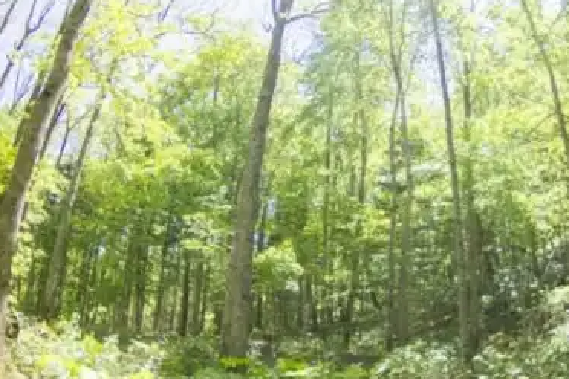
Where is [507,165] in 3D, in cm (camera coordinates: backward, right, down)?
(-1908, 638, -69)

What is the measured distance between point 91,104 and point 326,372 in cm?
1265

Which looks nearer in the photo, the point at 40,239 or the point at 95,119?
the point at 95,119

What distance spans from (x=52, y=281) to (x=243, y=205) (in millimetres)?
8929

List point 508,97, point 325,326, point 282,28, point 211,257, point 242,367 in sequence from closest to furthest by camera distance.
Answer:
point 242,367 → point 282,28 → point 508,97 → point 211,257 → point 325,326

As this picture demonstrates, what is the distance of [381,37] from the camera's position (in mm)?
23297

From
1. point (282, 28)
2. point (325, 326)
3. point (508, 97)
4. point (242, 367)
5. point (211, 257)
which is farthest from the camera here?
point (325, 326)

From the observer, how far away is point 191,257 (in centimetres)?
3047

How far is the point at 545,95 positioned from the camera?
17415 millimetres

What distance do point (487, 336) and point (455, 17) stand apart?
38.8 ft

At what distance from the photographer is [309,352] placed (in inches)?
982

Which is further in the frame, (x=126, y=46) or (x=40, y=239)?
(x=40, y=239)

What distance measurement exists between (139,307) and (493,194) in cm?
2099

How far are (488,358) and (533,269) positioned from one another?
1272 cm

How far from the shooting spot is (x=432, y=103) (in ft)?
101

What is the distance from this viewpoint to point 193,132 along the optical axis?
30894mm

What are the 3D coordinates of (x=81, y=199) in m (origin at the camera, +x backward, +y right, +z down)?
(-35.16, -9.73, 0.53)

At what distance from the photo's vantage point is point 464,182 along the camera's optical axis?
1988 centimetres

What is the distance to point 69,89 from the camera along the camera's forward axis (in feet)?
44.7

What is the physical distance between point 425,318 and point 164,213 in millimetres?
12470

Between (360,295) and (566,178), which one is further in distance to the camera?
(360,295)

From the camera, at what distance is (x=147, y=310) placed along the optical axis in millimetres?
56390

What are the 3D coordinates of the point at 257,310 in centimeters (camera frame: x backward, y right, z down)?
(-3696, -137, 651)
